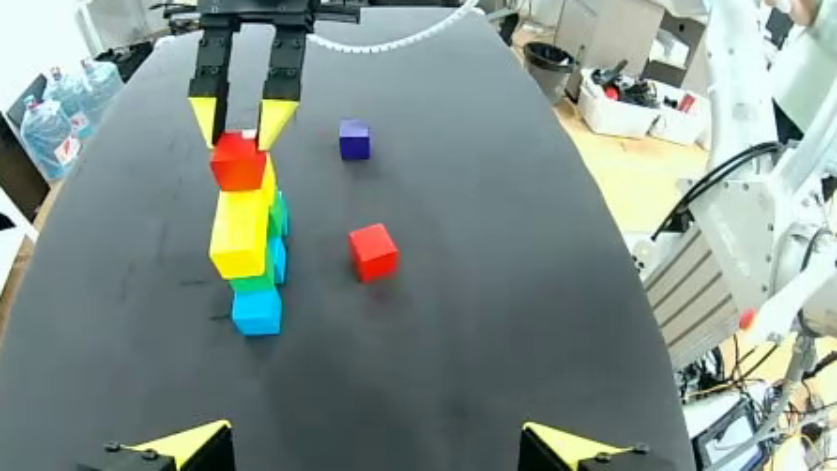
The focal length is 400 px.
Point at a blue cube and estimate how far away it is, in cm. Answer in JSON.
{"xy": [254, 308], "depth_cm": 27.9}
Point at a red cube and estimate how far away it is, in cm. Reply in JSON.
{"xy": [376, 256], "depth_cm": 30.3}
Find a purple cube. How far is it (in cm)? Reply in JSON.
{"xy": [353, 130], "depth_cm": 38.5}
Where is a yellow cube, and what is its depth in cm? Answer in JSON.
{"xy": [241, 211], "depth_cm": 25.0}
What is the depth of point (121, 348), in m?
0.293
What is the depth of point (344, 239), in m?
0.349
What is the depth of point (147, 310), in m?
0.312
